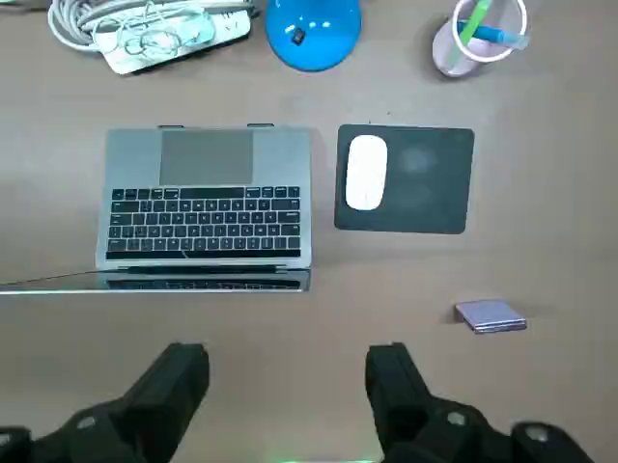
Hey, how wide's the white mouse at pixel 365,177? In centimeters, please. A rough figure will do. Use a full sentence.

From the image, the width of the white mouse at pixel 365,177 is estimated at 6 centimeters.

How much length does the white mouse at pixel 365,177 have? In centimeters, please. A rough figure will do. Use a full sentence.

The object referred to as the white mouse at pixel 365,177 is roughly 11 centimeters long.

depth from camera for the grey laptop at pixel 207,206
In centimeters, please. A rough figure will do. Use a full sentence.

The depth of the grey laptop at pixel 207,206 is 53 centimeters.

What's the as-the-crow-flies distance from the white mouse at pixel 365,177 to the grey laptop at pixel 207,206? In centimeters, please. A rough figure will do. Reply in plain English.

Straight-line distance, the white mouse at pixel 365,177 to the grey laptop at pixel 207,206: 24 centimeters.

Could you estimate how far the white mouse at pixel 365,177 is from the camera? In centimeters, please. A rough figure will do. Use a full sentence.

The white mouse at pixel 365,177 is at a depth of 56 centimeters.

